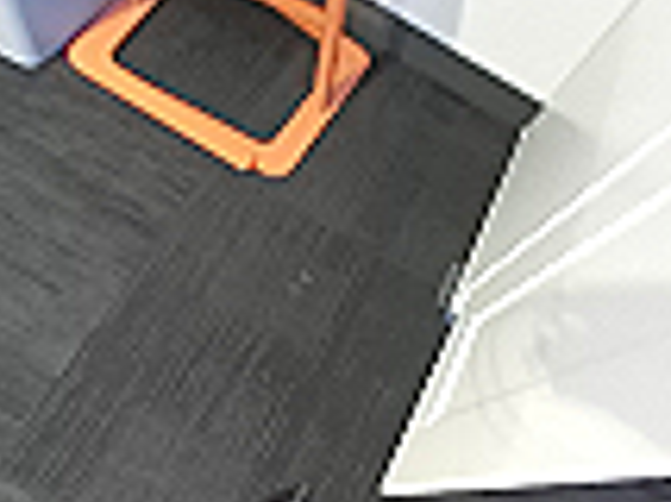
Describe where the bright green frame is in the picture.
The frame isn't green but orange, and it's on the floor near the top of the picture.
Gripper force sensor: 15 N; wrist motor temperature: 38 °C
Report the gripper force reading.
The gripper force sensor reads 15 N.
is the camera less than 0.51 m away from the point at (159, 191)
Nope
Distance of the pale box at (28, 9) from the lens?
The depth of the pale box at (28, 9) is 0.989 m.
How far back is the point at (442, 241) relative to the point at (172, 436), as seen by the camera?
Taking the point at (172, 436) as the reference, the point at (442, 241) is farther away by 0.249 m.
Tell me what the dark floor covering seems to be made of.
It looks like textile carpet, probably laid as tiles.
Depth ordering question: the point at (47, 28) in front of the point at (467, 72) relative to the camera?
Yep
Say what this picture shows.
A blurry, tilted view of a dark grey carpeted floor with an orange frame-like base near the top, a pale blue-grey object in the top left corner and white panel-like surfaces on the right.
